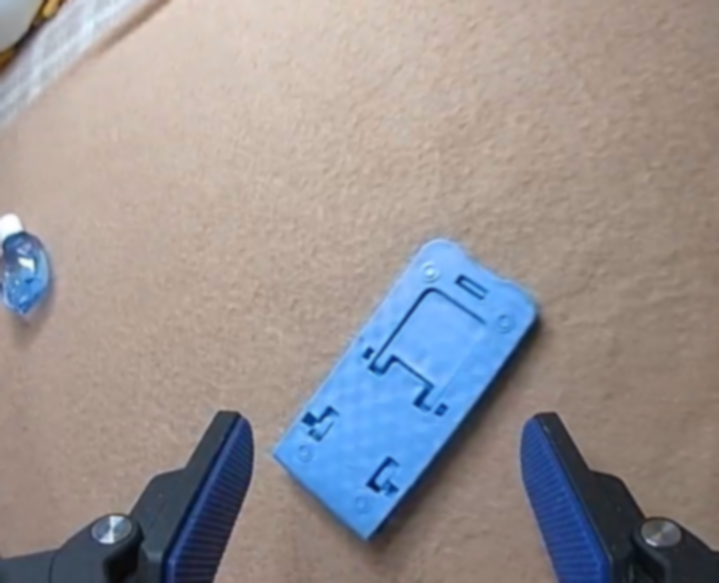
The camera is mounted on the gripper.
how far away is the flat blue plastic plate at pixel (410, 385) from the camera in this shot 142 mm
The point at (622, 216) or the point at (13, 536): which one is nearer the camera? The point at (622, 216)
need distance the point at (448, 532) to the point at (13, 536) 205 mm
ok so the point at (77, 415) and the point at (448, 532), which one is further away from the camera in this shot The point at (77, 415)
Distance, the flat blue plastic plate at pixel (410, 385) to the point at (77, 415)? 141 mm
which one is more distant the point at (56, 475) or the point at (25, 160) The point at (25, 160)
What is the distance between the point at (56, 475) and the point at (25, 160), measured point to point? 171 mm
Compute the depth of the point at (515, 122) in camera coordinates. 153 mm
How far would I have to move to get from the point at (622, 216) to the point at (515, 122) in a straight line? 43 mm
